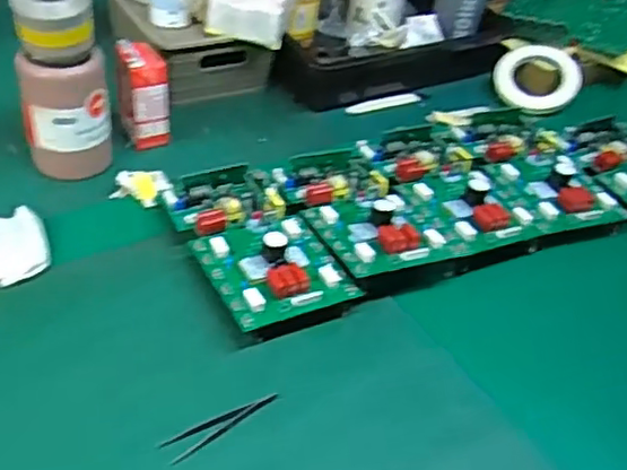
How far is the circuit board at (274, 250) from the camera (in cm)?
72.1
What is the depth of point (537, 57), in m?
1.003
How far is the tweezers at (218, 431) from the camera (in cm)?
59.3
